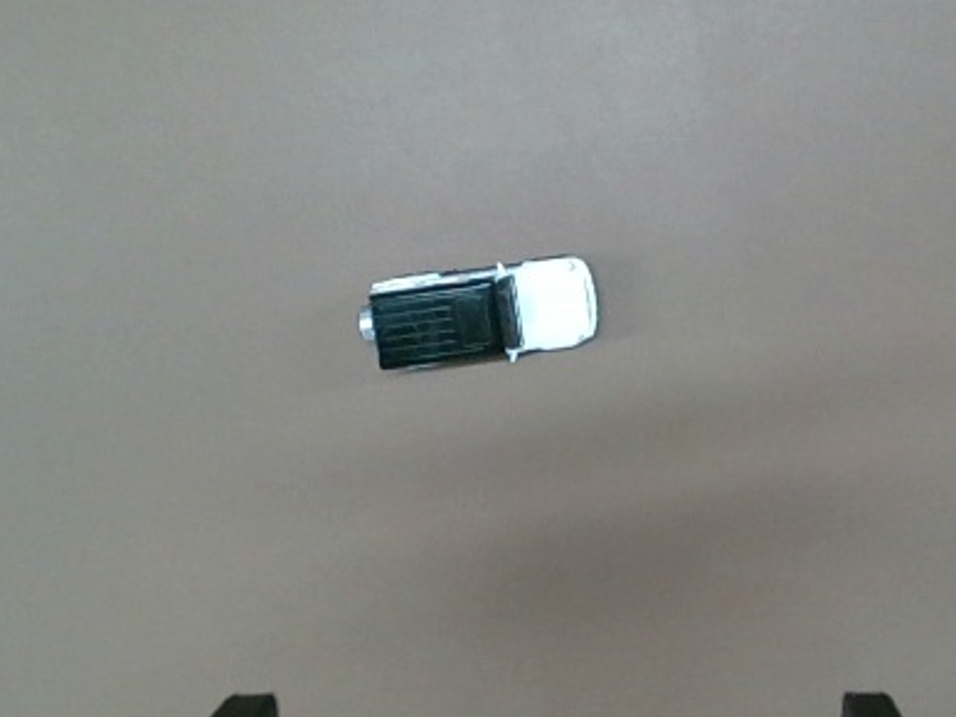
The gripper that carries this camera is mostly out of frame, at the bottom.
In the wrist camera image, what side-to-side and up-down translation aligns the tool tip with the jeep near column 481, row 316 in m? 0.068 left, 0.050 up
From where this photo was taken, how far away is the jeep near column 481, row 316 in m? 0.527
